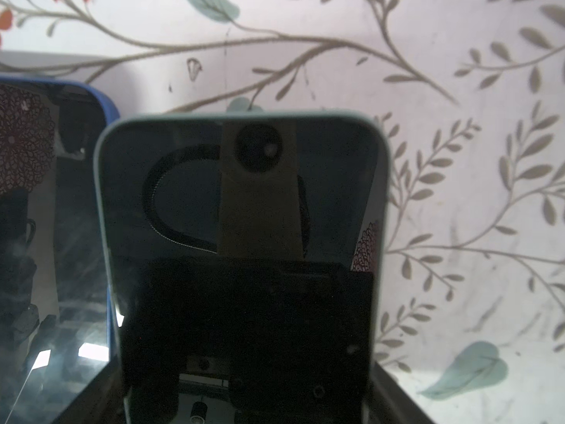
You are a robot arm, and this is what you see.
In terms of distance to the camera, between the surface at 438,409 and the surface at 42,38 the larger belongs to the surface at 438,409.
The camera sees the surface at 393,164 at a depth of 95 mm.
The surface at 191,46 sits 82 mm from the camera.
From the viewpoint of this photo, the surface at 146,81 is 82 mm away.
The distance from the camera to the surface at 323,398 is 79 mm.
